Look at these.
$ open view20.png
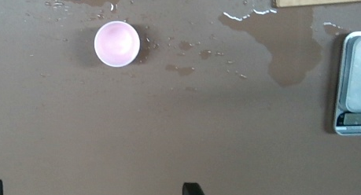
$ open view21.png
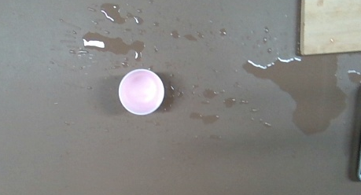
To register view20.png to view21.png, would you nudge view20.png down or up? down
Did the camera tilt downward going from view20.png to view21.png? no
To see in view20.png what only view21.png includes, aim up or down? up
